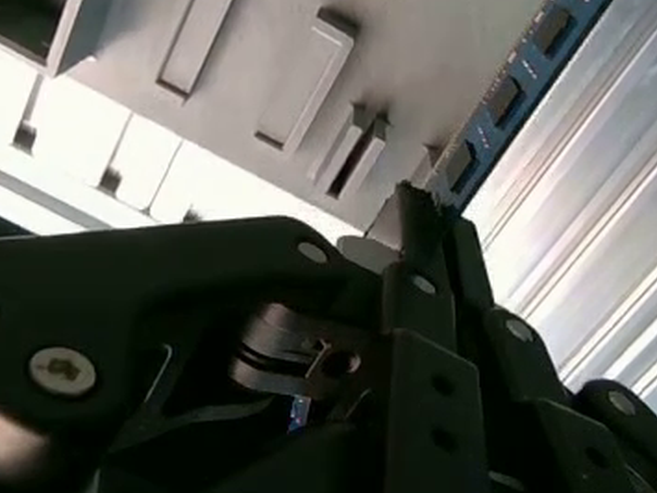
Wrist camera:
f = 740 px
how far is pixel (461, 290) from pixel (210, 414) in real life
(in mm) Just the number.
54
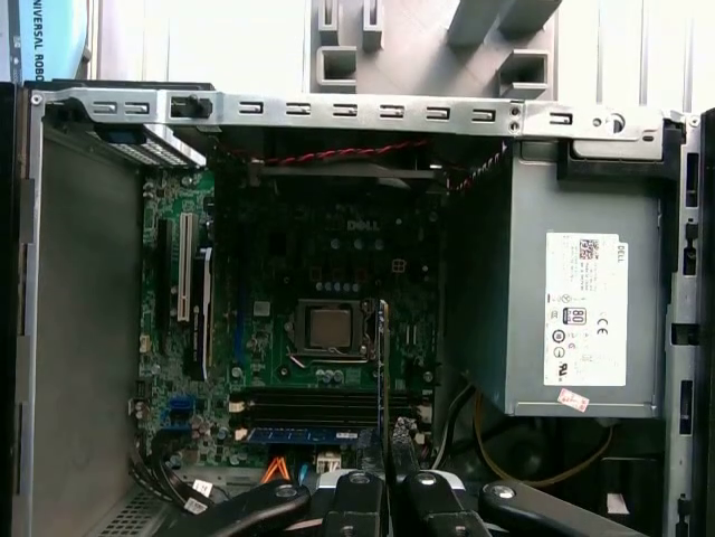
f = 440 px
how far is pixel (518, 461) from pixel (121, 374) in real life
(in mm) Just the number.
332
